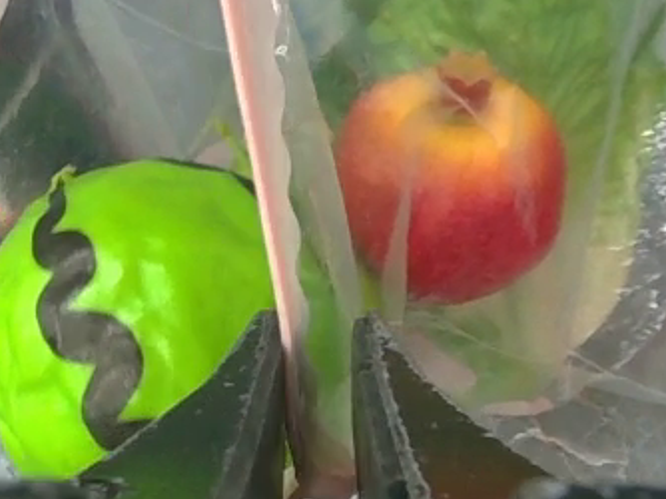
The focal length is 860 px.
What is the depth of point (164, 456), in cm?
8.5
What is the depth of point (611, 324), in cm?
37.6
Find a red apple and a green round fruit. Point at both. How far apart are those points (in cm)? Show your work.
Red apple: pixel (447, 146), depth: about 23.9 cm
Green round fruit: pixel (124, 288), depth: about 15.8 cm
Difference in the image plane: about 7.8 cm
Depth difference = 23.9 - 15.8 = 8.1 cm
Straight-line distance = sqrt(difference in the image plane^2 + depth difference^2) = sqrt(7.8^2 + 8.1^2) = 11.2 cm
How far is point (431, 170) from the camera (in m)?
0.237
